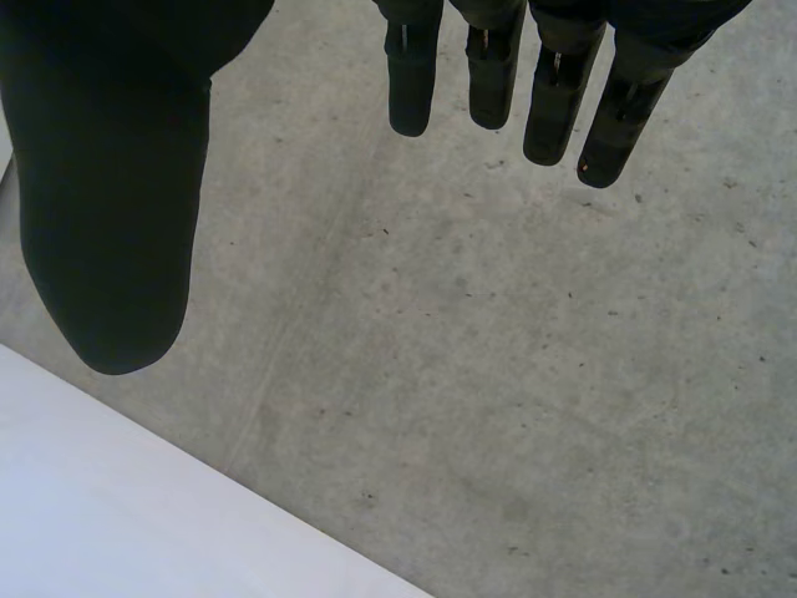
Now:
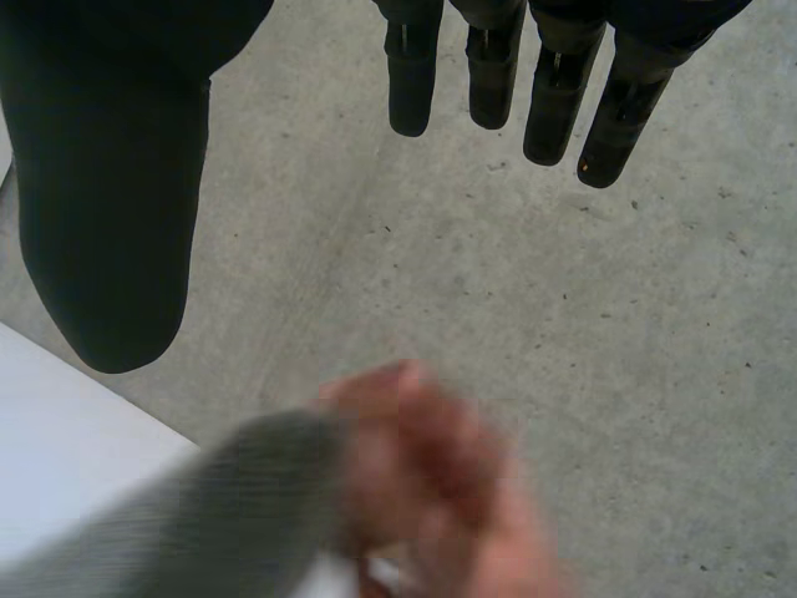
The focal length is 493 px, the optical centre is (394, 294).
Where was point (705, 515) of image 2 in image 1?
[724, 516]
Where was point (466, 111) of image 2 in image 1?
[463, 110]
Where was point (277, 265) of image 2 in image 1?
[274, 273]
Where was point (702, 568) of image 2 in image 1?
[724, 572]
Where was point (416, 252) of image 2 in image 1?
[416, 254]
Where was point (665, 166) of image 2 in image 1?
[668, 158]
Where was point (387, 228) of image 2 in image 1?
[385, 231]
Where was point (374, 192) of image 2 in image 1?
[371, 195]
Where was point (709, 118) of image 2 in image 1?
[711, 108]
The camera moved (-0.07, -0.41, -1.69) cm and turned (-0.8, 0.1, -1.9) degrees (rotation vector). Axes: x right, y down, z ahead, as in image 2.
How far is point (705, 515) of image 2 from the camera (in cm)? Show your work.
In image 1: (724, 516)
Lens distortion: small
Without the rotation = (724, 516) rotated by (0.8, -0.1, 1.9) degrees = (713, 518)
Shift in x = 713 - 705 = 8 px, too small to triangulate
Depth ≈ 62.1 cm
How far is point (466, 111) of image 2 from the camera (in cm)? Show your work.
In image 1: (463, 110)
Lens distortion: small
Without the rotation = (463, 110) rotated by (0.8, -0.1, 1.9) degrees = (469, 105)
Shift in y = 105 - 111 = -6 px, too small to triangulate
Depth ≈ 69.8 cm
